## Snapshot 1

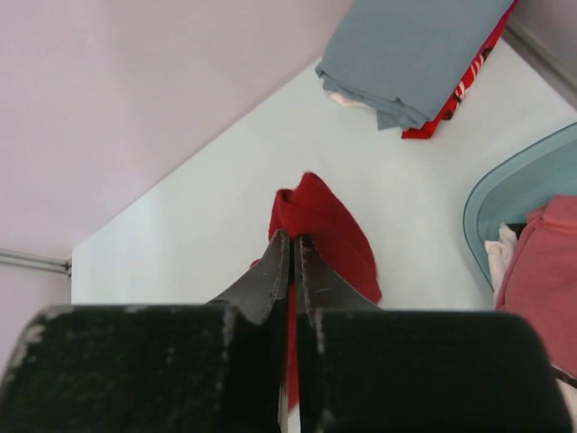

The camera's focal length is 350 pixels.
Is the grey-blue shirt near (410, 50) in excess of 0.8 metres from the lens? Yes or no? no
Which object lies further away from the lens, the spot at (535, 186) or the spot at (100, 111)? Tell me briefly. The spot at (100, 111).
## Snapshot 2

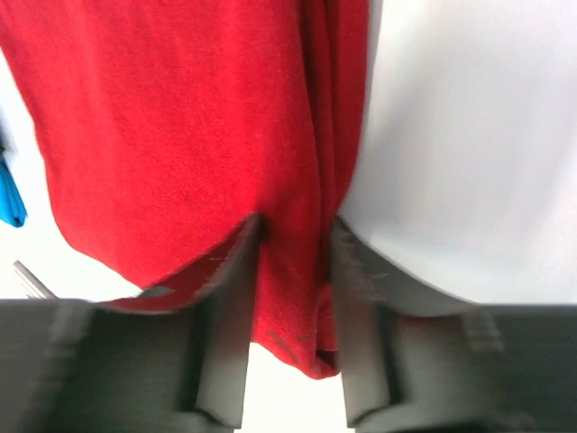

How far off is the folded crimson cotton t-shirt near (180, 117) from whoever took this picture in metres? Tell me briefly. I'd estimate 0.174 metres.
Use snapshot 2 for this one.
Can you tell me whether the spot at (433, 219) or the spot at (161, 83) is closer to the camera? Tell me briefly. The spot at (433, 219) sits closer.
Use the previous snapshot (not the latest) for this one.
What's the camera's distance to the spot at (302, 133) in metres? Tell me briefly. The camera is 0.653 metres from the spot at (302, 133).
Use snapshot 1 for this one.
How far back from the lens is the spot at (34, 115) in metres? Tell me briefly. 0.597 metres from the camera.
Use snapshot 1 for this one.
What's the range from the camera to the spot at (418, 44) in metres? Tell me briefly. Close to 0.479 metres.
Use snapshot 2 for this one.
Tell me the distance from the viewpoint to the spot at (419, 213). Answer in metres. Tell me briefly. Roughly 0.138 metres from the viewpoint.
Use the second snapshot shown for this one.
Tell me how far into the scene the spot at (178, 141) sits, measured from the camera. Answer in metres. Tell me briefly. Roughly 0.179 metres from the viewpoint.
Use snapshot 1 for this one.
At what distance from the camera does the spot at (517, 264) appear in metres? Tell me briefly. Roughly 0.357 metres from the viewpoint.
